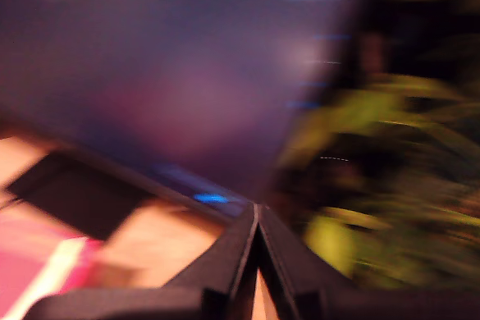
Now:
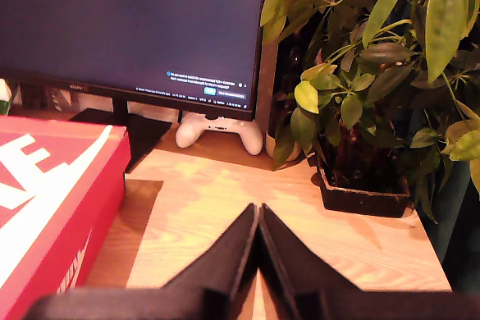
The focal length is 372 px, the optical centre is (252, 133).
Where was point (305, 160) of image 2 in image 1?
hidden
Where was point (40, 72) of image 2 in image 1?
[7, 119]
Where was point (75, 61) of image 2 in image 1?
[47, 121]
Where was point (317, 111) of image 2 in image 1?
hidden
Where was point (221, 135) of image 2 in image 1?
hidden
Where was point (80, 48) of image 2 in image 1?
[52, 109]
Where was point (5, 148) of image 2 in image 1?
out of view
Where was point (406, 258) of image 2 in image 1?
out of view
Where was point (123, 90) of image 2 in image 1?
[102, 166]
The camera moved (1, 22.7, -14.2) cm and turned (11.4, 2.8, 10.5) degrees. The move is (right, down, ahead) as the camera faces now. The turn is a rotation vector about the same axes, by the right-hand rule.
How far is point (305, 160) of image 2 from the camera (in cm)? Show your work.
In image 1: hidden, so can't triangulate
Depth ≈ 66.9 cm
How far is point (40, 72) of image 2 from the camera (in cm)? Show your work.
In image 1: (7, 119)
Lens distortion: small
With the camera's turn undone = (7, 119) rotated by (-11.4, -2.8, -10.5) degrees = (-18, 244)
Disparity in y = 244 − 72 = 172 px
Pixels from centre = 244 − 133 = 111 px
Depth = (focal length × move down − pixels from centre × move ahead) ÷ disparity = (372 × 22.7 − 111 × (-14.2)) ÷ 172 = (8444.4 − (-1576.2)) ÷ 172 = 10020.6 ÷ 172 = 58.3 cm
